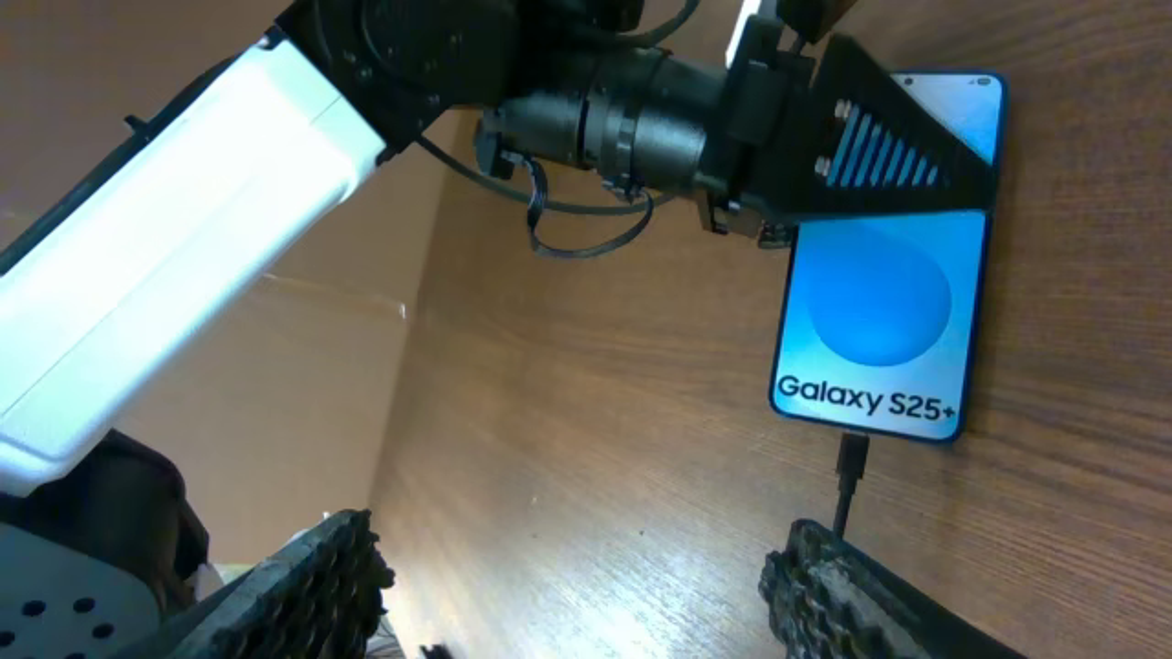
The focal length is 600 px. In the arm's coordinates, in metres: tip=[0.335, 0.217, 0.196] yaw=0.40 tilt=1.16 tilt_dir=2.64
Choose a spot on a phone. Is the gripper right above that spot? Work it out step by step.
Phone: at (876, 335)
Where the gripper would land: (1071, 557)
Gap right in the image ≈ -0.041 m
Gap up in the image ≈ 0.089 m
Image right, in the arm's axes = (cos(yaw), sin(yaw)) = (cos(0.40), sin(0.40)) = (0.921, 0.389)
Image up, in the arm's axes = (-sin(yaw), cos(yaw)) = (-0.389, 0.921)
Move = gap right × image right + gap up × image up = -0.041 × (0.921, 0.389) + 0.089 × (-0.389, 0.921) = (-0.072, 0.066) m
Goal = tip + move = (0.335, 0.217) + (-0.072, 0.066) = (0.263, 0.283) m
Length of the move = √((-0.072)² + 0.066²) = 0.098 m
Lined up (within 0.02 m)? 0.098 ≥ 0.02, so no
